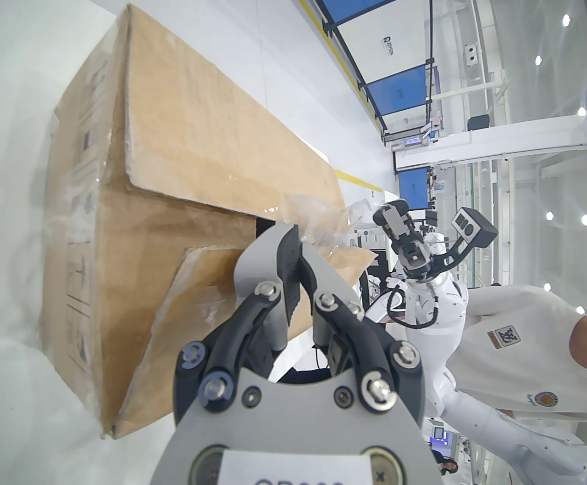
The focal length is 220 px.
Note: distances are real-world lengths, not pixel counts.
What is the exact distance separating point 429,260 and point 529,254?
9284 mm

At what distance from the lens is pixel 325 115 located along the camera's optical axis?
224.6cm

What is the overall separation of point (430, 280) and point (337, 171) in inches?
91.59

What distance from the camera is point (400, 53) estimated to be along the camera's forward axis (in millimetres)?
2767

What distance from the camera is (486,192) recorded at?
741.5cm

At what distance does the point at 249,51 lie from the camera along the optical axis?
1.27 m

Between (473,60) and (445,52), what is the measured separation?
0.86 metres

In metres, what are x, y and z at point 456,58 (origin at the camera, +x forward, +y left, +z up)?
(5.557, -4.285, 5.061)

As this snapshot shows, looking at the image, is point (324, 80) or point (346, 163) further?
point (346, 163)

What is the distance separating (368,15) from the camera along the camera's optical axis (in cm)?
216.4

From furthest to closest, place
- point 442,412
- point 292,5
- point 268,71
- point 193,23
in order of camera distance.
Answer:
point 292,5 > point 268,71 > point 193,23 > point 442,412

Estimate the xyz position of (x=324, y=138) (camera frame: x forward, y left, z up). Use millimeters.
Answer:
(2207, -244, 1046)

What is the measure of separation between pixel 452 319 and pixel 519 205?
9159 millimetres

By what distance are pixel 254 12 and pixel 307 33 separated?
2.852ft

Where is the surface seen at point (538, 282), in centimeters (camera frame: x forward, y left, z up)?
(626.1, -740.5, -126.3)

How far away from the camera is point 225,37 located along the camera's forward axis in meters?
1.11

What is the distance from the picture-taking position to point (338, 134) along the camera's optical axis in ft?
8.51

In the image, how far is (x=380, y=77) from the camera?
10.674ft

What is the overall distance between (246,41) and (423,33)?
98.33 inches

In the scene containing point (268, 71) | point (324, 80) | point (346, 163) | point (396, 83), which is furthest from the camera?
point (396, 83)

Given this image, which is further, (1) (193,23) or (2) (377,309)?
(2) (377,309)

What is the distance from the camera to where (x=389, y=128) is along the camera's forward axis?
5.33 metres

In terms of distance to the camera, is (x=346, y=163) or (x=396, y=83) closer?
(x=346, y=163)
